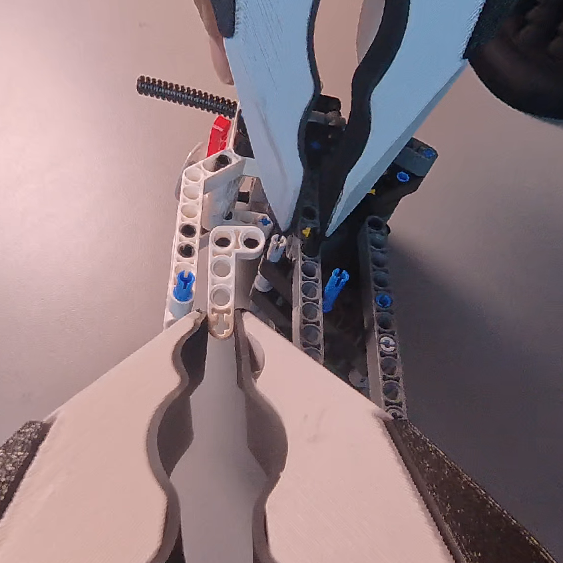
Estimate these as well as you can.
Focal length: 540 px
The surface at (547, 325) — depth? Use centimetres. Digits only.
24.0
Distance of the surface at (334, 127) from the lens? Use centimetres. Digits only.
20.7
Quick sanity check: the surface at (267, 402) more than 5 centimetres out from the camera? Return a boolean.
true
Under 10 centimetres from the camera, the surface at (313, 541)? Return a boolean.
true
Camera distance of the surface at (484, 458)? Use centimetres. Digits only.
20.8
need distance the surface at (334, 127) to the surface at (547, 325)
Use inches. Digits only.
4.9
